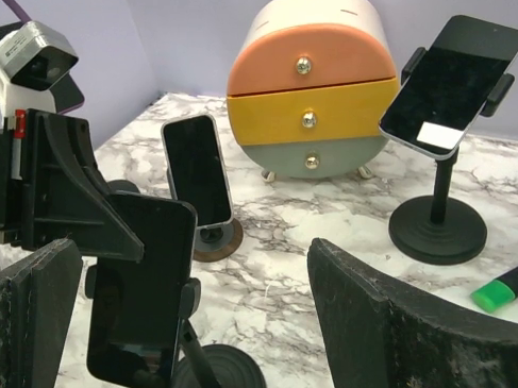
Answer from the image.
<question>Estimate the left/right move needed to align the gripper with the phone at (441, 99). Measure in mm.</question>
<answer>From here, 224 mm to the right.</answer>
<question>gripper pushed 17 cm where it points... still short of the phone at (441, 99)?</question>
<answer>Yes</answer>
